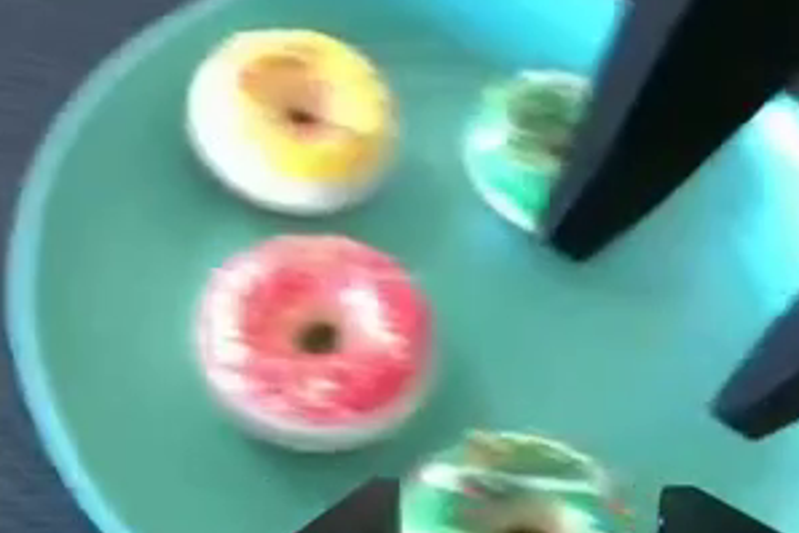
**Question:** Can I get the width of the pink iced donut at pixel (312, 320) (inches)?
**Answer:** 1.9 in

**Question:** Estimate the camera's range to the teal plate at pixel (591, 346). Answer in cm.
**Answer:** 20.7 cm

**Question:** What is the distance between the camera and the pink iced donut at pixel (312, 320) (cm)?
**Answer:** 18.1 cm

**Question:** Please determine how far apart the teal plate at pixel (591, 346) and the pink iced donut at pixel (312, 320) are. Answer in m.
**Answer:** 0.067 m

